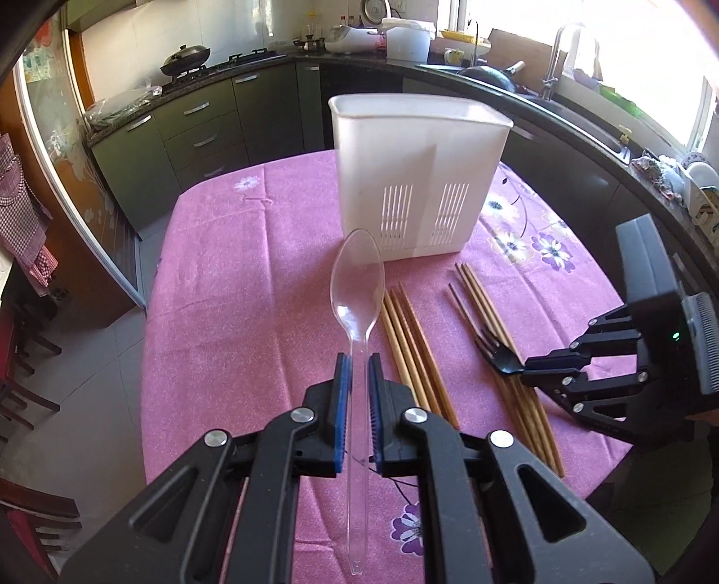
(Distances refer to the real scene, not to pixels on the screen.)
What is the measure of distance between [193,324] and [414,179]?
24.7 centimetres

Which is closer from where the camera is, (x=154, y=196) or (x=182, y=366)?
(x=182, y=366)

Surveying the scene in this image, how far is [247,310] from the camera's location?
0.836 ft

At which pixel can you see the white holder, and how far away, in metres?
(417, 175), 0.200 metres

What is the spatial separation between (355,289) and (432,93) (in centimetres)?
94.1

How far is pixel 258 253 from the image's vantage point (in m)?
0.30

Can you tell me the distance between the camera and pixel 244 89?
3.790 feet

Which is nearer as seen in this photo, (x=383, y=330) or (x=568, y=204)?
(x=383, y=330)

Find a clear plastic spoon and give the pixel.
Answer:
[357,287]

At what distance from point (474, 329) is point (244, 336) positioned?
0.21 m

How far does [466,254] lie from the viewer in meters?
0.29

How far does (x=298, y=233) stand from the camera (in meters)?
0.31

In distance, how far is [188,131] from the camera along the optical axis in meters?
1.13

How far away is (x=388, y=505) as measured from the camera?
0.519ft

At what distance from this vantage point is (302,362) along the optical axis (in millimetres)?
225

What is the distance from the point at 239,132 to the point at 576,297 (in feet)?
5.78

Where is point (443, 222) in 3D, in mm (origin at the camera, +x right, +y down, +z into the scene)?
(83, -69, 249)

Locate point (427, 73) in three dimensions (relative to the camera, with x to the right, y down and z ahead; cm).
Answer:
(23.7, -74.8, 68.8)

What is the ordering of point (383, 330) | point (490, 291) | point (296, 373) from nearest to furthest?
1. point (296, 373)
2. point (383, 330)
3. point (490, 291)
